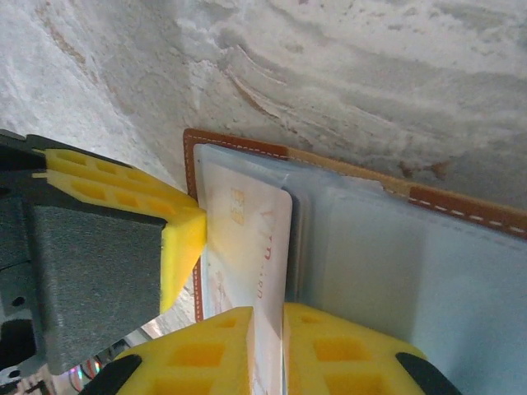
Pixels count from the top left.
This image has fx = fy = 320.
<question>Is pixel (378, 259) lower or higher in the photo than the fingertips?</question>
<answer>Higher</answer>
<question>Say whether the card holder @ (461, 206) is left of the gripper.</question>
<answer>No</answer>
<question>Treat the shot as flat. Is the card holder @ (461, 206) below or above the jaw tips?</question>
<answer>Above</answer>
